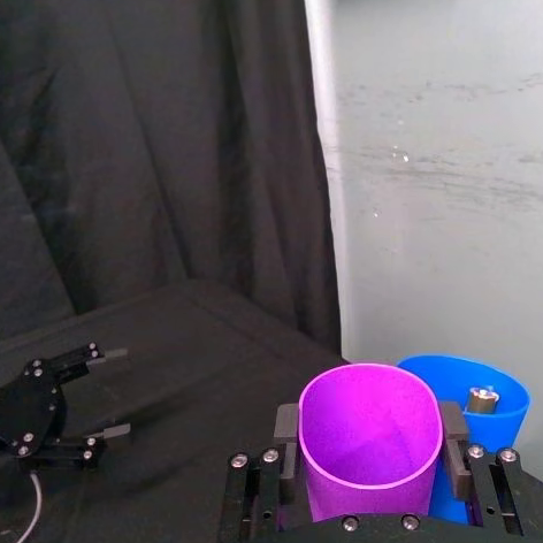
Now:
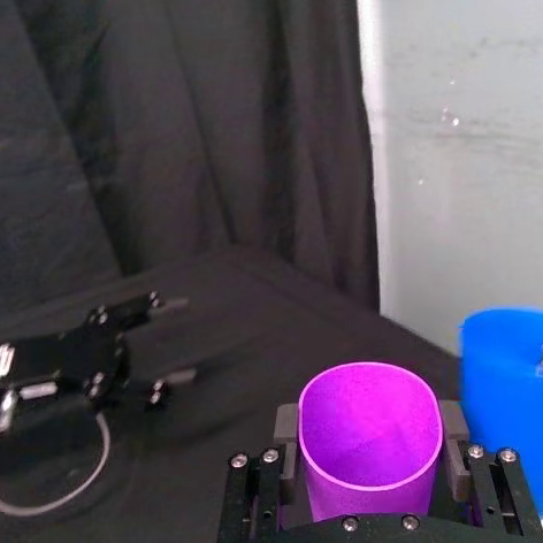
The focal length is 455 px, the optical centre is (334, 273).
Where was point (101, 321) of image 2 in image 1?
[37, 375]
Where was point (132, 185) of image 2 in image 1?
[85, 223]
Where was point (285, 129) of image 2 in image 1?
[242, 164]
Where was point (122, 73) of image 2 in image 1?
[73, 112]
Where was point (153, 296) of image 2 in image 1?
[92, 347]
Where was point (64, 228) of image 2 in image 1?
[13, 267]
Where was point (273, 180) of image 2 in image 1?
[230, 214]
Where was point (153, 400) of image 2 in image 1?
[86, 457]
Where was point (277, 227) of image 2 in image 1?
[236, 260]
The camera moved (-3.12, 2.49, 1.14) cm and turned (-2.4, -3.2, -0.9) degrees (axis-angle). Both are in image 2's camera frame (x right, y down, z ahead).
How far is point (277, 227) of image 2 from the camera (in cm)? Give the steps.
Match in image 1: (236, 260)
Lens distortion: small
Corrected for the turn = (236, 260) rotated by (2.4, 3.2, 0.9) degrees = (262, 240)
Parallax in x = 262 − 277 = -15 px
Pixels from centre = 262 − 334 = -72 px
Depth = (focal length × move right − pixels from centre × move ahead) / parallax = (455 × (-3.12) − (-72) × 1.14) / (-15) = (-1419.6 − (-82.08)) / (-15) = -1337.52 / (-15) = 89.2 cm
